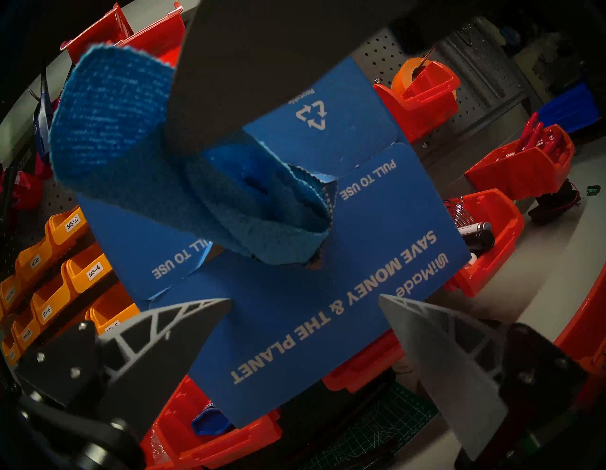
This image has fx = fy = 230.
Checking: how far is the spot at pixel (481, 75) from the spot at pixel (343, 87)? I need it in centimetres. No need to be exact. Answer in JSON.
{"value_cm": 57}
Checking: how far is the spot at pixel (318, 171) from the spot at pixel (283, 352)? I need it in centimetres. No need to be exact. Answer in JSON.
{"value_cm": 10}
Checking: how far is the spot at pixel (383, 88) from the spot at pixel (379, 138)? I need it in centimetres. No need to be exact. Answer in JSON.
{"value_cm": 15}
